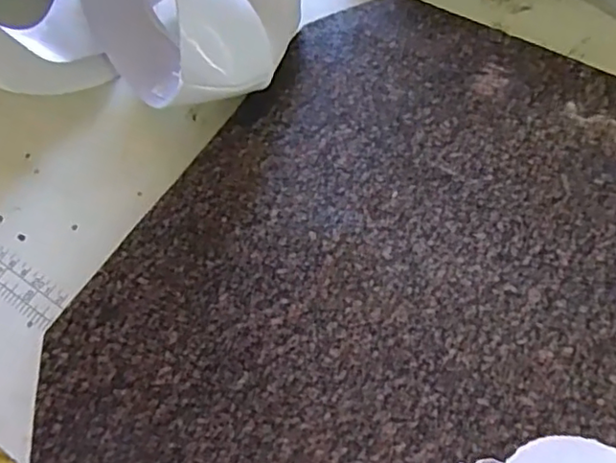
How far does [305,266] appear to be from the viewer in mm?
316

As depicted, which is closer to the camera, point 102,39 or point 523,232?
point 523,232

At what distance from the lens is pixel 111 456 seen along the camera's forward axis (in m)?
0.287

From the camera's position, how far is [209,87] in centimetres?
33.8

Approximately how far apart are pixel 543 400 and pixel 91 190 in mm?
271

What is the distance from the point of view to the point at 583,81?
34.4 centimetres

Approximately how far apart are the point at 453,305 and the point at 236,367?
108 millimetres

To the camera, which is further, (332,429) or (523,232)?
(523,232)

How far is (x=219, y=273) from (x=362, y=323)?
0.077m

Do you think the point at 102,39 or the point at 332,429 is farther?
the point at 102,39

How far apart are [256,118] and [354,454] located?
19.0 centimetres

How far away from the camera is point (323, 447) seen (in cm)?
27.9

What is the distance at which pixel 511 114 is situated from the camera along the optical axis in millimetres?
340

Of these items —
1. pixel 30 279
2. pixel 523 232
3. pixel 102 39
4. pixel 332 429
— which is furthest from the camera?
pixel 102 39

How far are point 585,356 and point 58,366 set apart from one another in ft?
0.818

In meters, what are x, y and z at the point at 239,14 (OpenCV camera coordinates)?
(-0.037, -0.118, 0.331)

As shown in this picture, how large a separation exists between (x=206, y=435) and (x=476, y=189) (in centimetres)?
18.1

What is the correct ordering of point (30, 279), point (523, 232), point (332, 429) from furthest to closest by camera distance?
point (30, 279) > point (523, 232) > point (332, 429)

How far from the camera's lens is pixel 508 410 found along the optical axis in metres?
0.277

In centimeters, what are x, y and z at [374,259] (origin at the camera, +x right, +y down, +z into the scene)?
(3.3, 1.4, 31.3)

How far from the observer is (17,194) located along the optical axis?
377mm

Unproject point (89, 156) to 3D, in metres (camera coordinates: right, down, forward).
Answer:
(-0.135, -0.047, 0.382)

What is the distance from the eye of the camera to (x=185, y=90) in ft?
1.088
